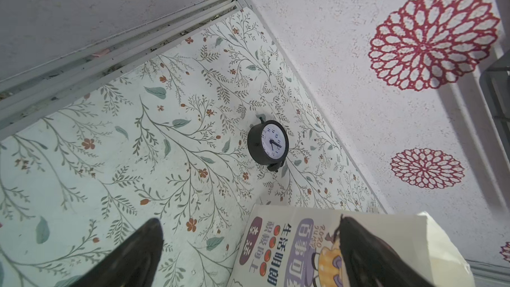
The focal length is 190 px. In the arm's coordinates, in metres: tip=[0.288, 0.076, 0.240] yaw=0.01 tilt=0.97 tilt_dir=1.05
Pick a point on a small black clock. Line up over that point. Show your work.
Small black clock: at (269, 143)
Where the gripper would land: (154, 204)
Error right in the picture ≈ 0.198 m
Error up in the picture ≈ 0.103 m
Picture right, in the arm's axes = (cos(yaw), sin(yaw)) = (cos(0.01), sin(0.01)) = (1.000, 0.010)
Picture up, in the arm's axes = (-sin(yaw), cos(yaw)) = (-0.010, 1.000)
Move = error right × picture right + error up × picture up = 0.198 × (1.000, 0.010) + 0.103 × (-0.010, 1.000) = (0.197, 0.105) m
New position = tip + move = (0.288, 0.076) + (0.197, 0.105) = (0.485, 0.181) m
Length of the move = √(0.197² + 0.105²) = 0.223 m
Lined up before the move (within 0.02 m)? 0.223 ≥ 0.02, so no
